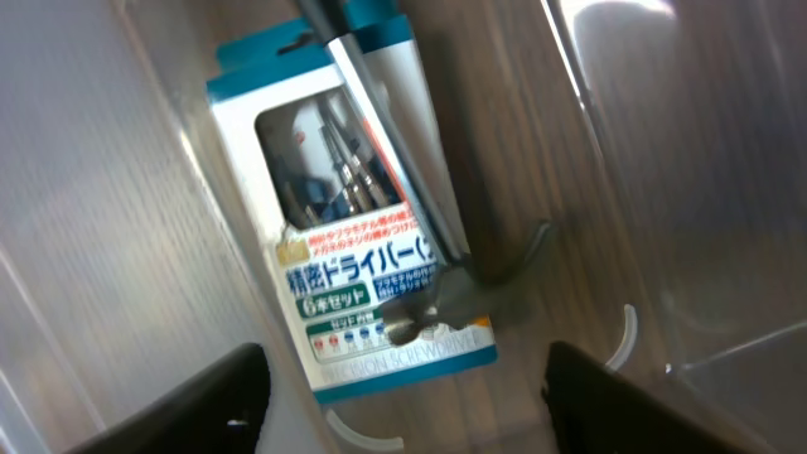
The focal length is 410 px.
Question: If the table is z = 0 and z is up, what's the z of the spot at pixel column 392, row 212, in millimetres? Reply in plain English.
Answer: It's 28 millimeters up.

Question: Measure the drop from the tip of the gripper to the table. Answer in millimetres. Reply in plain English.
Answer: The drop is 87 millimeters.

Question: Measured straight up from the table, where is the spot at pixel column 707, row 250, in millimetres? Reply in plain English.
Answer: It's 0 millimeters up.

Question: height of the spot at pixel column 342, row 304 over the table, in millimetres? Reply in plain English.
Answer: It's 29 millimeters up.

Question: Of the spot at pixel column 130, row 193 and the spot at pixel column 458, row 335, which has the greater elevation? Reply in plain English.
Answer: The spot at pixel column 458, row 335 is higher.

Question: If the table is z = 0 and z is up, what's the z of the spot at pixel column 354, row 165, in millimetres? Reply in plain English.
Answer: It's 28 millimeters up.

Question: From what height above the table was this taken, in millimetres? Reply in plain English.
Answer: It's 174 millimeters up.

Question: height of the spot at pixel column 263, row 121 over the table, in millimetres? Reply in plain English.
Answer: It's 29 millimeters up.

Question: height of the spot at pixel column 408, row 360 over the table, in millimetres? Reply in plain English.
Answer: Its height is 27 millimeters.

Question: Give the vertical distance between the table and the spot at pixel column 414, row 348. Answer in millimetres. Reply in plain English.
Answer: Its height is 27 millimeters.

